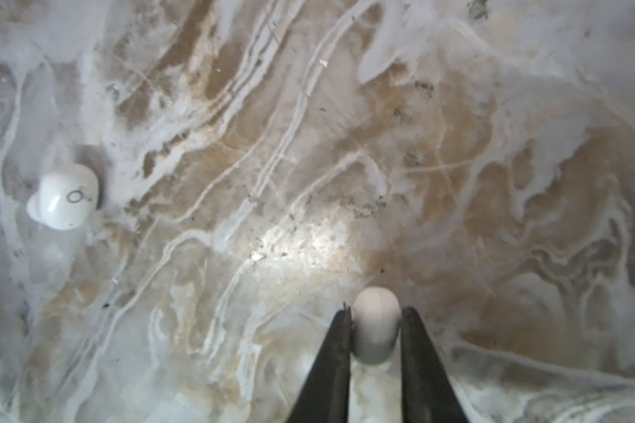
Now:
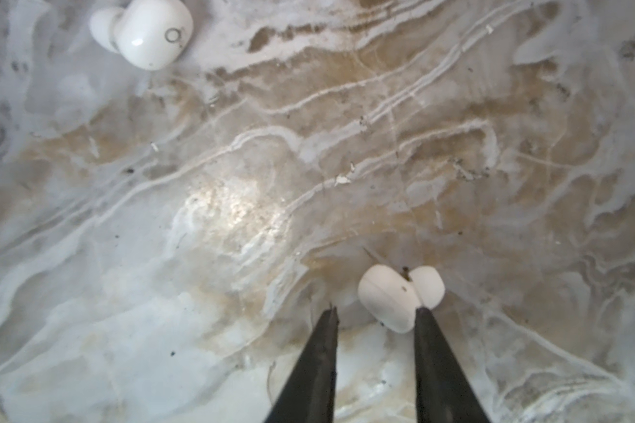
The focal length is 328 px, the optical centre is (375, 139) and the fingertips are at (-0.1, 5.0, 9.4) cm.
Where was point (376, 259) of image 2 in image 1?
[314, 321]
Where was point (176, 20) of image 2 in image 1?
[72, 184]
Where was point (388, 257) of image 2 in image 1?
[325, 315]
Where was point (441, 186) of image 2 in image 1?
[344, 231]
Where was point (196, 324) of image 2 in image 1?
[197, 418]
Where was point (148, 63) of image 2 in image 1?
[69, 224]
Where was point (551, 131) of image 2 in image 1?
[430, 133]
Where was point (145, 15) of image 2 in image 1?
[47, 191]
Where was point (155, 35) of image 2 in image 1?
[61, 202]
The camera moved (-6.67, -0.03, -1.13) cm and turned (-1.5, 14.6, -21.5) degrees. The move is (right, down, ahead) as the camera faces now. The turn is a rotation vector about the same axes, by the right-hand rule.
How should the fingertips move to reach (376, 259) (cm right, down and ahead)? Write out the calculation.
Match in image 1: (314, 321)
Lens distortion: small
Without the rotation = (314, 321) rotated by (1.5, -14.6, 21.5) degrees = (154, 275)
Shift in x = 154 - 376 = -222 px
Pixels from centre = 154 - 375 = -221 px
Depth = (focal length · move right - pixels from centre · move ahead) / shift = (328 · (-6.67) - (-221) · (-1.13)) / (-222) = (-2187.76 - 249.73) / (-222) = -2437.49 / (-222) = 11.0 cm
Right of the camera ≈ 0.0 cm
Down from the camera ≈ 3.8 cm
From the fingertips = (right, down, depth) - fingertips = (0.0, 3.8, 11.0) - (-0.1, 5.0, 9.4) = (0.1, -1.2, 1.6) cm
Between the fingers? no
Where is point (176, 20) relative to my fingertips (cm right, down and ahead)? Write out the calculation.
Match in image 1: (72, 184)
Lens distortion: small
Without the rotation = (72, 184) rotated by (1.5, -14.6, 21.5) degrees = (-127, 15)
Shift in x = -127 - 176 = -303 px
Pixels from centre = -127 - 375 = -502 px
Depth = (focal length · move right - pixels from centre · move ahead) / shift = (328 · (-6.67) - (-502) · (-1.13)) / (-303) = (-2187.76 - 567.26) / (-303) = -2755.02 / (-303) = 9.1 cm
Right of the camera ≈ -5.6 cm
Down from the camera ≈ -3.1 cm
From the fingertips = (right, down, depth) - fingertips = (-5.6, -3.1, 9.1) - (-0.1, 5.0, 9.4) = (-5.5, -8.1, -0.3) cm
Between the fingers? no
